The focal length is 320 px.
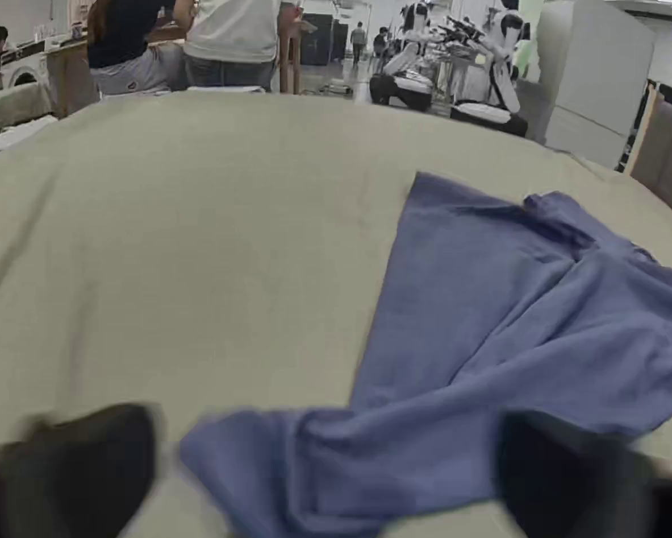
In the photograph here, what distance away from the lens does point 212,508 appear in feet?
0.38

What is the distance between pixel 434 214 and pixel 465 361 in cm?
18.5

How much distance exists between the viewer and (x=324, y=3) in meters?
5.43

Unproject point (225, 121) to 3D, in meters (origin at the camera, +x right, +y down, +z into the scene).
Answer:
(-0.217, -0.291, 0.572)

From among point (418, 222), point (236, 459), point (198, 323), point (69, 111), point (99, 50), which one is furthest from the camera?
point (69, 111)

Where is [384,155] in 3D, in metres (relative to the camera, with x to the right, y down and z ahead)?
(0.079, -0.181, 0.494)

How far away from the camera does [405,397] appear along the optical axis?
174 millimetres

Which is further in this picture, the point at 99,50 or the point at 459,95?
the point at 459,95

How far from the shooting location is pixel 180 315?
0.656ft

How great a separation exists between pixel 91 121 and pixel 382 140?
678 millimetres

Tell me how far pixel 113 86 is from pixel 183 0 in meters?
0.46

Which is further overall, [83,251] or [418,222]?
[418,222]

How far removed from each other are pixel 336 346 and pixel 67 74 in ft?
7.91

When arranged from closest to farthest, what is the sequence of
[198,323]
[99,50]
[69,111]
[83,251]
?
1. [198,323]
2. [83,251]
3. [99,50]
4. [69,111]

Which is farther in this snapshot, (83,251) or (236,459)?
(83,251)

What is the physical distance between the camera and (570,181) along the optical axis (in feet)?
1.98

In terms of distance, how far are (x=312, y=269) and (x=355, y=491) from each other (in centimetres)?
16.5

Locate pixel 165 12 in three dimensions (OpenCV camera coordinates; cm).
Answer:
(-69.6, -105.3, 92.6)

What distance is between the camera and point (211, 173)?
375 millimetres

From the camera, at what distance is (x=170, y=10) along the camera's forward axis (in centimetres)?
92.1

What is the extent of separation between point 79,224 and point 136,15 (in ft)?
4.03

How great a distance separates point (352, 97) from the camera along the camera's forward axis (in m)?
3.46

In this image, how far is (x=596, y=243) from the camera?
0.34 m
